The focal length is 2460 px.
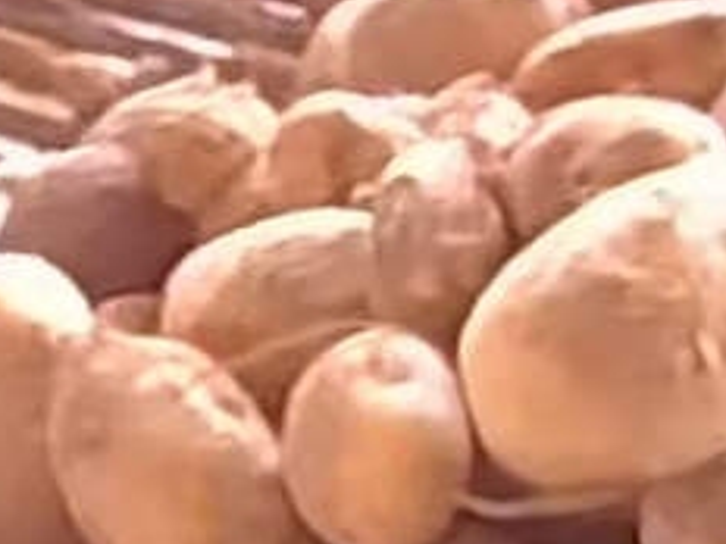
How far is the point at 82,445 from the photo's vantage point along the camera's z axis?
23.33 inches

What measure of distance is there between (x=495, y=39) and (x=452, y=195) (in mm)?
260

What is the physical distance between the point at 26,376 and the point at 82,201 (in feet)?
0.397

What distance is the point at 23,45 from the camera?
3.511 feet

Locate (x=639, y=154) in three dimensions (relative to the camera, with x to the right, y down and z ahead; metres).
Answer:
(0.065, -0.028, 0.586)

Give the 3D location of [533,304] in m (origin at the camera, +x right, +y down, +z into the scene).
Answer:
(0.036, 0.007, 0.527)

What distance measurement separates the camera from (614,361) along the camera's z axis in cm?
51.8

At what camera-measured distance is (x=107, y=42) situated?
108.9cm

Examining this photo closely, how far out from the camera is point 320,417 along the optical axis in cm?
56.6

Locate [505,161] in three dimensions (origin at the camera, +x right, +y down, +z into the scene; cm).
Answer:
(3.5, -2.7, 60.9)

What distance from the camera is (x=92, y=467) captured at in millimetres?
589

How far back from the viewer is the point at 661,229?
532 mm

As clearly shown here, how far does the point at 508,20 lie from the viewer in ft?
2.806

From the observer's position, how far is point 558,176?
0.597 meters
